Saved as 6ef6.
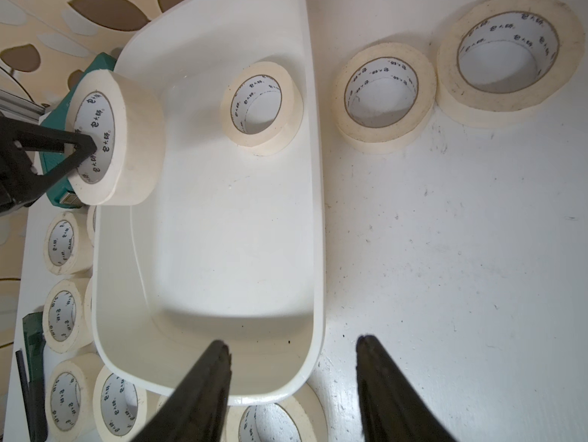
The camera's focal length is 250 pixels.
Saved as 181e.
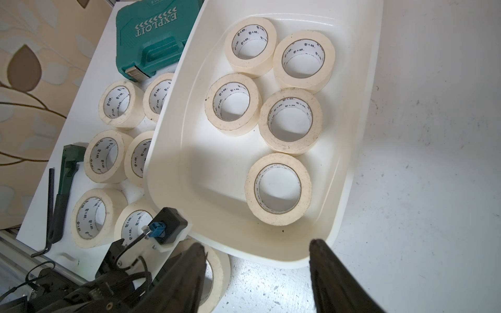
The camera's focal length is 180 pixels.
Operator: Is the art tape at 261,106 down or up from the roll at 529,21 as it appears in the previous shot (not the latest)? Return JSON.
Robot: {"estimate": "down"}
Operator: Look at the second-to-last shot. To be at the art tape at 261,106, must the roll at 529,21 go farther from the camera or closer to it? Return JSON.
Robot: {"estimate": "farther"}
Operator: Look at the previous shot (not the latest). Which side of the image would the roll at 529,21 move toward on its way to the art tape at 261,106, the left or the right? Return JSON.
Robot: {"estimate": "left"}
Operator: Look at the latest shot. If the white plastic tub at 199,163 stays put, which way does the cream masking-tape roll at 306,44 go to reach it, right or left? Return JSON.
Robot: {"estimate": "left"}
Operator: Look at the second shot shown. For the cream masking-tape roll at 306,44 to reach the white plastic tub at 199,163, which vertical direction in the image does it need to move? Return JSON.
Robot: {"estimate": "down"}
